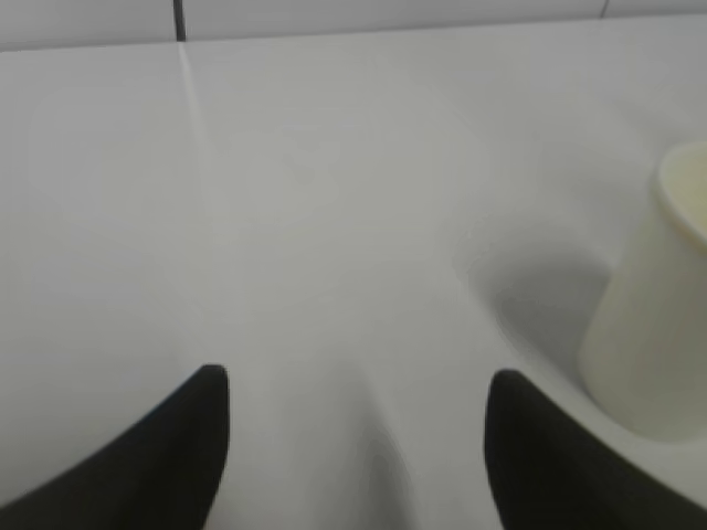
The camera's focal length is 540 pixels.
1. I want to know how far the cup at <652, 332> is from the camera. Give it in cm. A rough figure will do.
18
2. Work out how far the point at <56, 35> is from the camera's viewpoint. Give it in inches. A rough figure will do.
14
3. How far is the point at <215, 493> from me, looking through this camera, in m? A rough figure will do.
0.11
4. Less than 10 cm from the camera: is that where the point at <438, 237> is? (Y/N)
N.
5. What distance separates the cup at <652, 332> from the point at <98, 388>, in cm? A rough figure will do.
18
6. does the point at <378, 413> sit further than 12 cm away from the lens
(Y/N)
Y.
